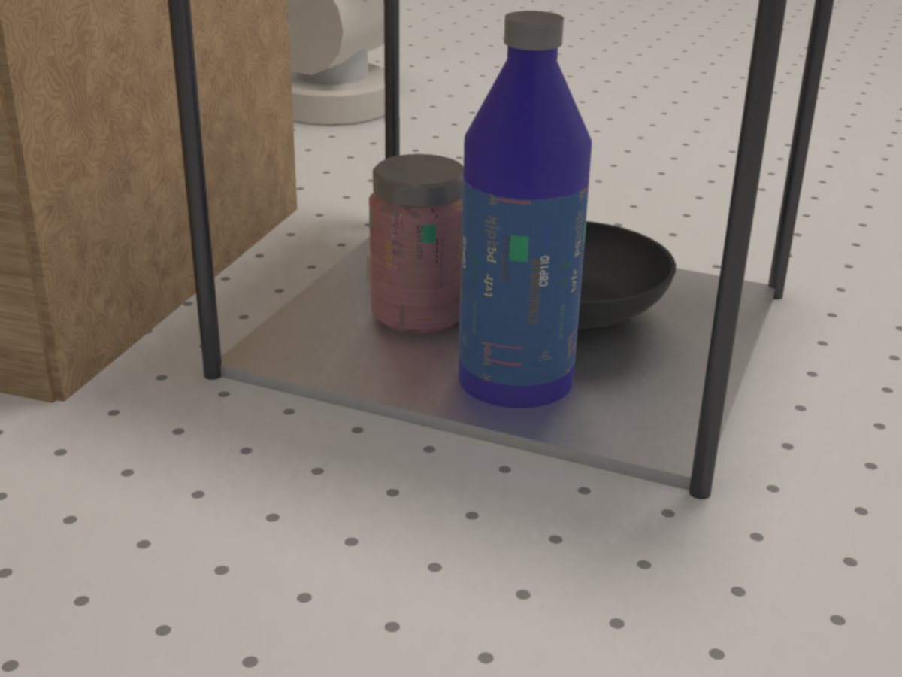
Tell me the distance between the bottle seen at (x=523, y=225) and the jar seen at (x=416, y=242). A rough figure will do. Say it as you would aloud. eleven centimetres
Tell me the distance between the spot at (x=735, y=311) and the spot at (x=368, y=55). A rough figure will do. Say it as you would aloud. ninety-two centimetres
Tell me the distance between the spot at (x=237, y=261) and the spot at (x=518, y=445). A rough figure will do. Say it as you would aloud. thirty-one centimetres
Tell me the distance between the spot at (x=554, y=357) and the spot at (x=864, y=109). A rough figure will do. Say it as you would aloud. seventy-two centimetres
